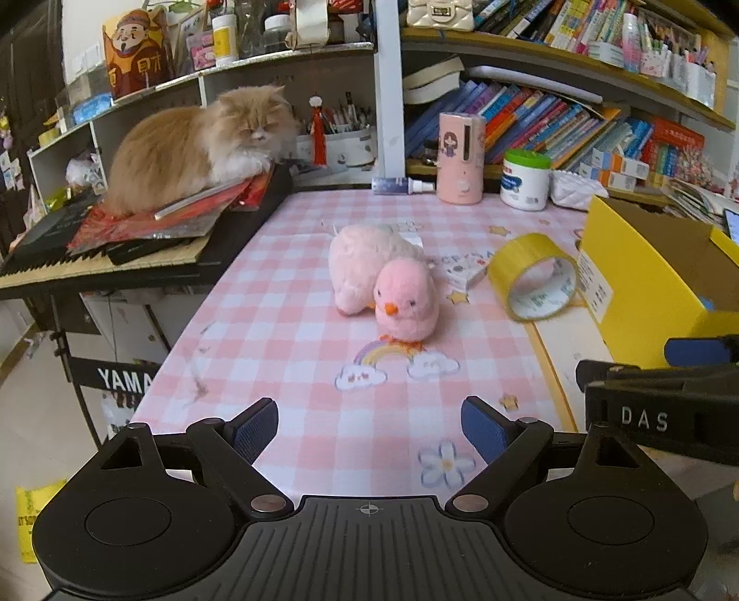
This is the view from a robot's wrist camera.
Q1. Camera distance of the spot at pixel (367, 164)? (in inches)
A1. 30.7 inches.

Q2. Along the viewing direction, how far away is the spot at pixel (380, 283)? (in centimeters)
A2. 27.0 centimeters.

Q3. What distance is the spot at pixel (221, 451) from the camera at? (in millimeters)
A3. 78 millimeters.

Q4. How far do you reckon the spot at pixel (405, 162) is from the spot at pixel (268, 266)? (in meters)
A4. 0.397 meters.

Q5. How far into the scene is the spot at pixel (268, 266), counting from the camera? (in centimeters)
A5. 43.4 centimeters.

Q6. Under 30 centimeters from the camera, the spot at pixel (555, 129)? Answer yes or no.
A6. No.

